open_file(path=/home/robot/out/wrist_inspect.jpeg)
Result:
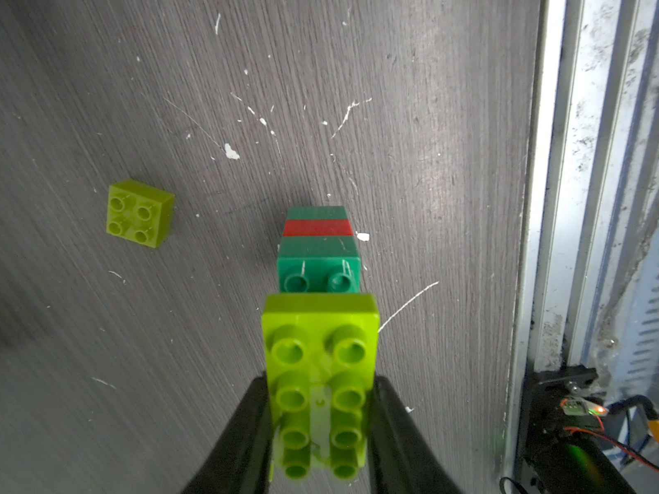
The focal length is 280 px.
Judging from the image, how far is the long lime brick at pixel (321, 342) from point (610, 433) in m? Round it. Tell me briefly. That's roughly 0.35 meters.
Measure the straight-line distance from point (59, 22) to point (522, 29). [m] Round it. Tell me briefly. It comes to 0.26 meters.
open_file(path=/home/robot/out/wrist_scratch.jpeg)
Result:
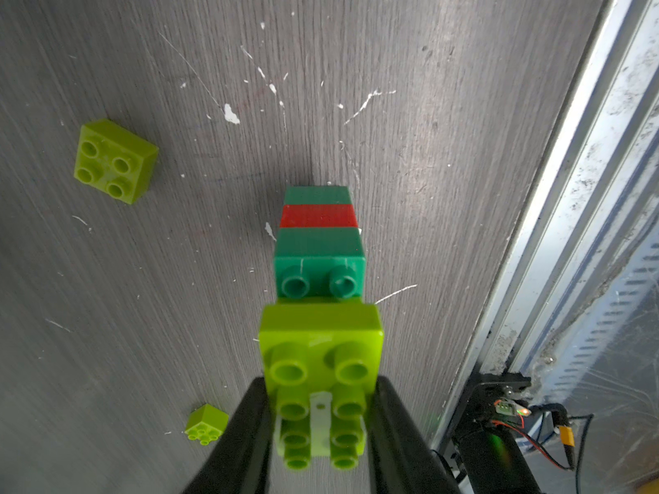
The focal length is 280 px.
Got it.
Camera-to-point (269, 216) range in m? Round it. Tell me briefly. 0.18 meters or so.
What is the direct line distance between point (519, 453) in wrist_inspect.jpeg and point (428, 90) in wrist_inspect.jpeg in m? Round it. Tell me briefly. roughly 0.35 meters
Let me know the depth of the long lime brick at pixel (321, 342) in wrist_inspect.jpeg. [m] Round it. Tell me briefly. Estimated at 0.07 meters.
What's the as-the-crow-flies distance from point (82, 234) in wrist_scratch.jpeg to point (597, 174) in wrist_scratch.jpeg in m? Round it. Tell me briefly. They're about 0.35 meters apart.
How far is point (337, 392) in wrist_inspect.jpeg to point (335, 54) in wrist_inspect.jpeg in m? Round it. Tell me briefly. Straight line: 0.16 meters.
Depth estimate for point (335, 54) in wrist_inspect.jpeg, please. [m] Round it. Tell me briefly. Around 0.16 meters.
